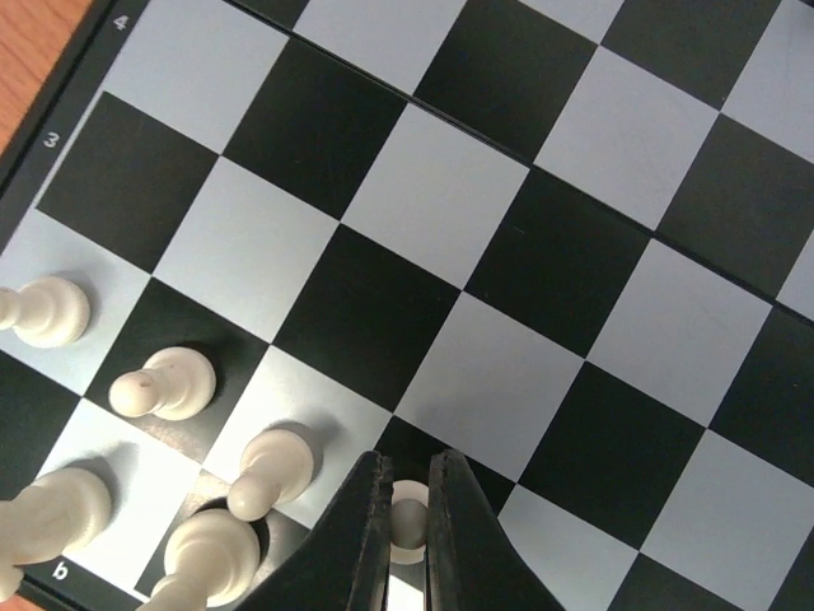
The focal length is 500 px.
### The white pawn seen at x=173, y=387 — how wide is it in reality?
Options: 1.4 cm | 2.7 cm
1.4 cm

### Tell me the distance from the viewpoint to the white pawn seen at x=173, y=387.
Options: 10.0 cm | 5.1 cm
10.0 cm

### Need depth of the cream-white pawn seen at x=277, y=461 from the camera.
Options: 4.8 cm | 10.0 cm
10.0 cm

